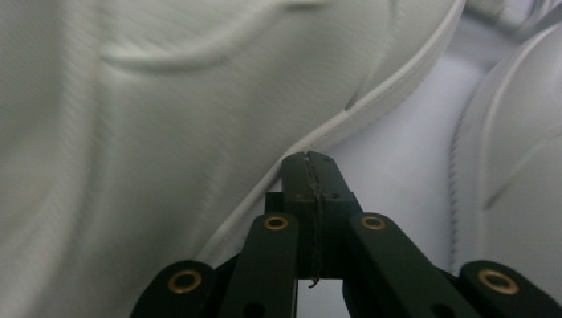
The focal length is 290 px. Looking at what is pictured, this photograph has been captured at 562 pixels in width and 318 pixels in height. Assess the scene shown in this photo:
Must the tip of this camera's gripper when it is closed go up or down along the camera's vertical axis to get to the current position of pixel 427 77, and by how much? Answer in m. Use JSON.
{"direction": "up", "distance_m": 0.059}

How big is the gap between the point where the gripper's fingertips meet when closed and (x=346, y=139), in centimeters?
6.4

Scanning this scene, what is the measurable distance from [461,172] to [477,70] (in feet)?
0.26

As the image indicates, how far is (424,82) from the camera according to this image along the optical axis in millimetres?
184

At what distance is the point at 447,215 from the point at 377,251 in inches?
4.59

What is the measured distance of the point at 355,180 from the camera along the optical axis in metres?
0.16

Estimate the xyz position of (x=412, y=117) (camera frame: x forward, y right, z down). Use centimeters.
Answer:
(17.5, 8.1, -2.5)

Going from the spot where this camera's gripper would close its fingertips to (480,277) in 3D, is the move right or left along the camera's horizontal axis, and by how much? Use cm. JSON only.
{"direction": "right", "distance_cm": 3.0}

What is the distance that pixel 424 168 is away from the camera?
0.536 ft

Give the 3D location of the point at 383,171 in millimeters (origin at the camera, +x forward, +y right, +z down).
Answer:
(161, 58, 7)

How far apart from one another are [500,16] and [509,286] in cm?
21.8

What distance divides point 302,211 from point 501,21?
21.9cm

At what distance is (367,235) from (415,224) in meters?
0.10

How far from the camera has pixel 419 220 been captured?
153 millimetres

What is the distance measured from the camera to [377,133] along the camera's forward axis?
0.17 m

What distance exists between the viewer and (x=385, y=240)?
6.5 cm

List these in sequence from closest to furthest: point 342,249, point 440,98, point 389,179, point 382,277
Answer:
point 382,277 → point 342,249 → point 389,179 → point 440,98

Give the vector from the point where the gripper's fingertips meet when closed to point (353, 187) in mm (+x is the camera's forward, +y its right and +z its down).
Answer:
(45, 31, 9)

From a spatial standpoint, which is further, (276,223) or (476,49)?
(476,49)

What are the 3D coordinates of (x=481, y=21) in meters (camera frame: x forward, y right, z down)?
(0.203, 0.143, -0.097)

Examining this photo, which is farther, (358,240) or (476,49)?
(476,49)

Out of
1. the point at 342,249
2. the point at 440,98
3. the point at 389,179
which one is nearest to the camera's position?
the point at 342,249

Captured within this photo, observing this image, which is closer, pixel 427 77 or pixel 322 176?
pixel 322 176

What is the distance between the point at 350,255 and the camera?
0.235 feet

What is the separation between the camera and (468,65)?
0.19m

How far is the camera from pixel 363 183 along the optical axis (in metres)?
0.16

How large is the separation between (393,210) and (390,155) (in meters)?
0.03
